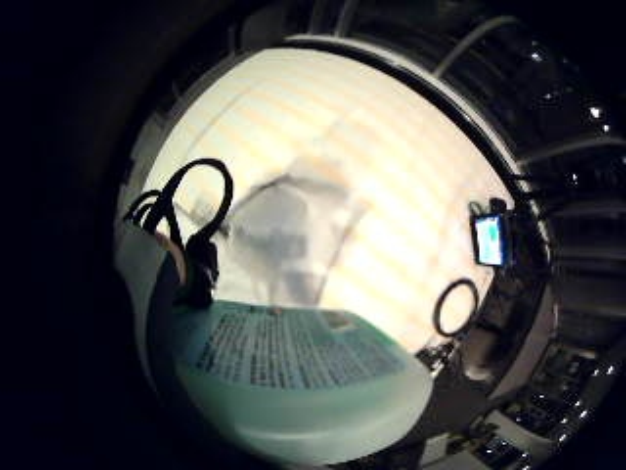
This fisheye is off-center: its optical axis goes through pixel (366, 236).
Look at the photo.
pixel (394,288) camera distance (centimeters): 29
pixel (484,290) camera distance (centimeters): 35
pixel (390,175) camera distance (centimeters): 29
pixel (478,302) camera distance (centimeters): 34
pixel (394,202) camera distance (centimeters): 29
